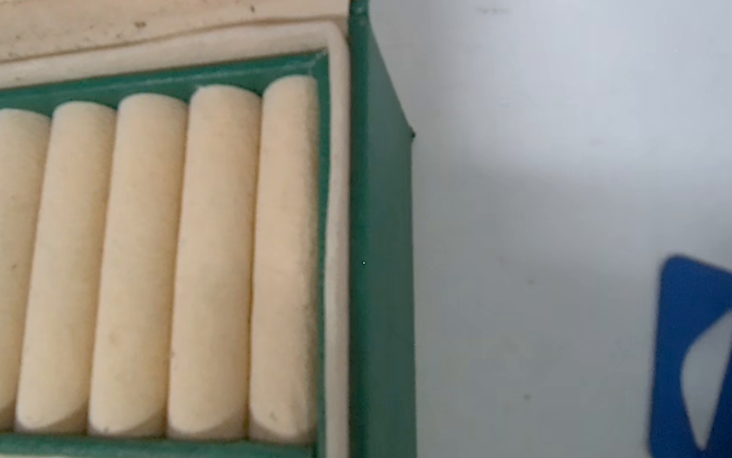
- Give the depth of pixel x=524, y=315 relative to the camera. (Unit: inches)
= 5.8
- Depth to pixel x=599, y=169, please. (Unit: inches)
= 5.9
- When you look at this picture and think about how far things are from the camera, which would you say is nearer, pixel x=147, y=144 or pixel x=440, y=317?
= pixel x=147, y=144
